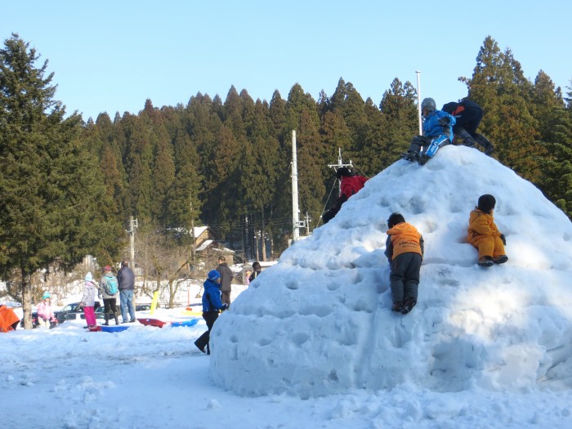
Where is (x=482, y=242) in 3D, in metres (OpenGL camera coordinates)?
(2.17, -0.31, -7.16)

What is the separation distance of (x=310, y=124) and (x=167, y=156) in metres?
19.9

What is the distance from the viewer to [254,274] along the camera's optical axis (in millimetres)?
17359

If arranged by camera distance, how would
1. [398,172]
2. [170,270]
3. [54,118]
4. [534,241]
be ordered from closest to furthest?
[534,241], [398,172], [54,118], [170,270]

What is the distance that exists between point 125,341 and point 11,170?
506 inches

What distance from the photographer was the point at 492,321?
21.7 ft

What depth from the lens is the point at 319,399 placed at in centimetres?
664

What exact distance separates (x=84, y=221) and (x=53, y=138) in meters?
3.48

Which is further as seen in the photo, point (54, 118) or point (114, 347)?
point (54, 118)

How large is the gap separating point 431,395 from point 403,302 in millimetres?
1068

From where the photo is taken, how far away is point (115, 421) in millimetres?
6328

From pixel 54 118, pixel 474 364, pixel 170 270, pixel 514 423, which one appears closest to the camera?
pixel 514 423

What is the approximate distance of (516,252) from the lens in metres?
7.32

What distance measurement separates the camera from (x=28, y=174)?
2397 cm

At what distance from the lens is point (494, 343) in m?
6.42

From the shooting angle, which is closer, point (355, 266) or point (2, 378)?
point (355, 266)

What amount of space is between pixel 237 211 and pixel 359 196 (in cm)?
5964

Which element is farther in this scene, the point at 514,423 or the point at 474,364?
the point at 474,364

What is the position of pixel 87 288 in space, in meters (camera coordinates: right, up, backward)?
(-5.43, -2.02, -17.75)

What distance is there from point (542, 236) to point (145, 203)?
65.9m

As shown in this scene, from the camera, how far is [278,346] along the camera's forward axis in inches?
282

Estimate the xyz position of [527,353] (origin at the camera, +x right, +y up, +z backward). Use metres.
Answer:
(2.38, -1.37, -6.38)

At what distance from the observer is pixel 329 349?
6.86 m
